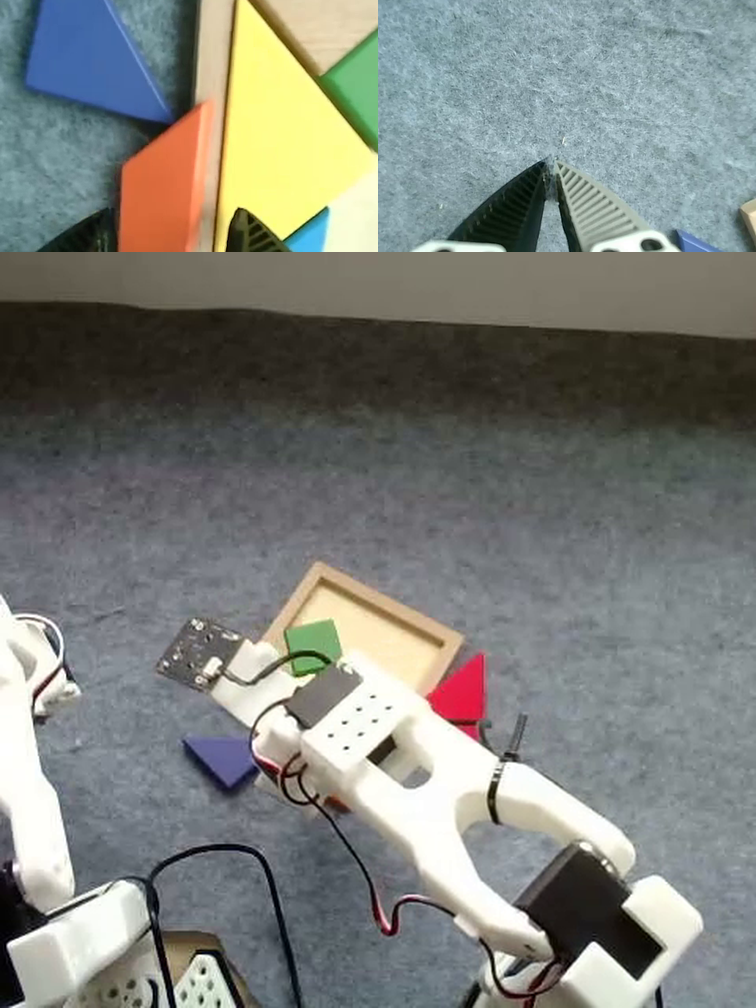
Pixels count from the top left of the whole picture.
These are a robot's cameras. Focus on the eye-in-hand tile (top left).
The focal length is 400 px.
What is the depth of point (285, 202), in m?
0.127
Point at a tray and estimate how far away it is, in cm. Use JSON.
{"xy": [205, 38], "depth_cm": 11.3}
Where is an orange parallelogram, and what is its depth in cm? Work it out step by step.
Location: (161, 189)
Endpoints: (120, 190), (203, 201)
Size in pixels = sqrt((203 - 120)^2 + (201 - 190)^2) = 84 px
Actual size ≈ 2.5 cm
Distance from the camera = focal length * actual size / size in pixels = 400 * 2.5 / 84 = 11.9 cm
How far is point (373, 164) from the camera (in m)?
0.124
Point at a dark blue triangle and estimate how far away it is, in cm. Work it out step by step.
Location: (85, 48)
Endpoints: (26, 74), (121, 22)
Size in pixels = sqrt((121 - 26)^2 + (74 - 22)^2) = 108 px
Actual size ≈ 3.1 cm
Distance from the camera = focal length * actual size / size in pixels = 400 * 3.1 / 108 = 11.5 cm
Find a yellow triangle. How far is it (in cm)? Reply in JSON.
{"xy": [276, 146], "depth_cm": 12.2}
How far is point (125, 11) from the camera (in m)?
0.119
